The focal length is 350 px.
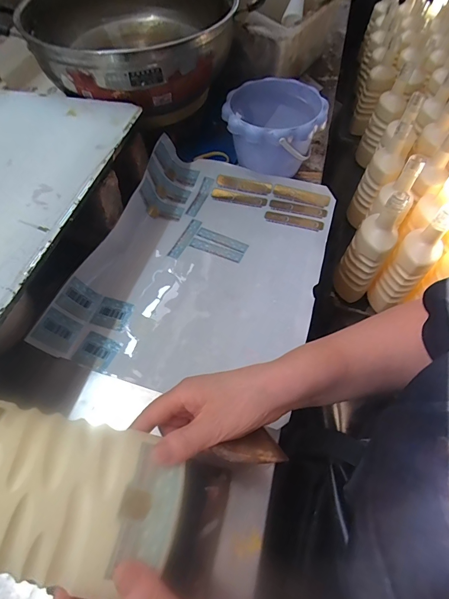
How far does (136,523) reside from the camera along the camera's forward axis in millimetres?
237

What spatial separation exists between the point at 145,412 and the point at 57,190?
10.93 inches

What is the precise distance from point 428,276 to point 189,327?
1.593 feet

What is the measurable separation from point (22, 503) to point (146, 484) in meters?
0.079

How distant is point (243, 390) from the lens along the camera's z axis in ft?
0.925

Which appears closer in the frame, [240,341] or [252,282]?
[240,341]

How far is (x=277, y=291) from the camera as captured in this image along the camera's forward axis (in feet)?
1.566

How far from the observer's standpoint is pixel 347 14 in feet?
3.198

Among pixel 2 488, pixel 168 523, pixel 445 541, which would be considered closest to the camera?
pixel 445 541

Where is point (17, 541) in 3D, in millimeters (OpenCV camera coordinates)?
(-134, 156, 222)

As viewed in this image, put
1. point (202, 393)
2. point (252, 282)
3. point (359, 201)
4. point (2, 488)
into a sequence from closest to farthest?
1. point (2, 488)
2. point (202, 393)
3. point (252, 282)
4. point (359, 201)

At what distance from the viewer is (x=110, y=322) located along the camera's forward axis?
455 millimetres

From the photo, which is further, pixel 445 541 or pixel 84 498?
pixel 84 498

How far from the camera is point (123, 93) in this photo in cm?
48.5

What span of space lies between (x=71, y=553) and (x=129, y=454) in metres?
0.068

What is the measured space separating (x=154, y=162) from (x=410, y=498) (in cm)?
53.4

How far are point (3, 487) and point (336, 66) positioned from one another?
3.264 feet

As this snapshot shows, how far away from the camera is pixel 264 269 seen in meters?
0.503

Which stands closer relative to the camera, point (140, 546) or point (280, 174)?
point (140, 546)

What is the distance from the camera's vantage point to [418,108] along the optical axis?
783mm

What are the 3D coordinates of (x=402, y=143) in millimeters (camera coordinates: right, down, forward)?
(367, -322, 711)

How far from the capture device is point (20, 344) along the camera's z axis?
0.409m

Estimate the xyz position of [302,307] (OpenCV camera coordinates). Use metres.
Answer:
(0.105, 0.011, 0.467)
